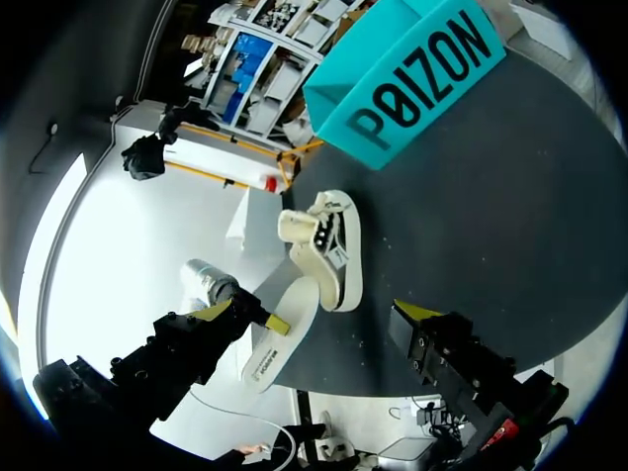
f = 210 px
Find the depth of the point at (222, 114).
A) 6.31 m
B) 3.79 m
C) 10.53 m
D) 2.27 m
D

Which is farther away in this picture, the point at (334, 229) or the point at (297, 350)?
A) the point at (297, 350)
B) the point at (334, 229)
A

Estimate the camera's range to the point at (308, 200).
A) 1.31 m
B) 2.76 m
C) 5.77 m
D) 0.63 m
D

